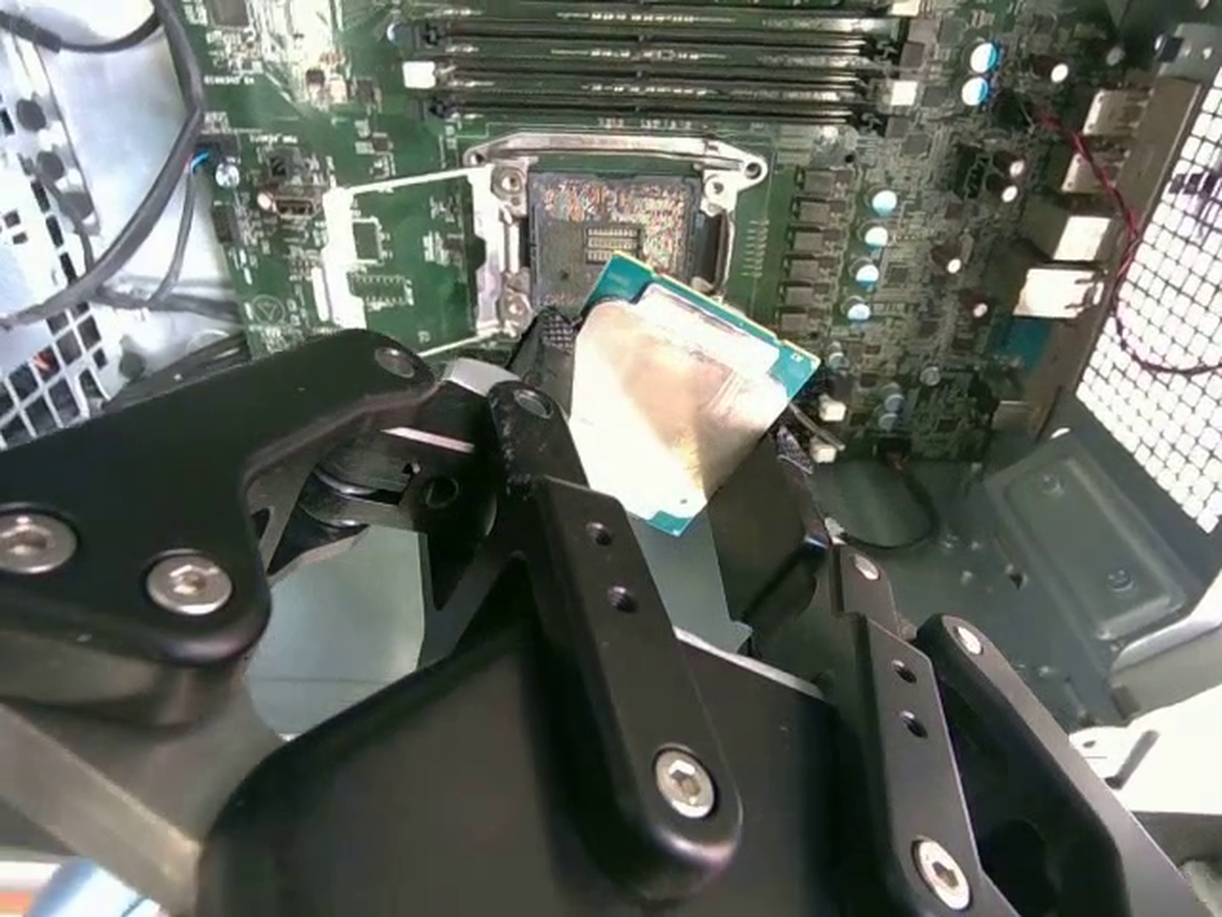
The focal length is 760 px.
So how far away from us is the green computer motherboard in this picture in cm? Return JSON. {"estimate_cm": 25.9}
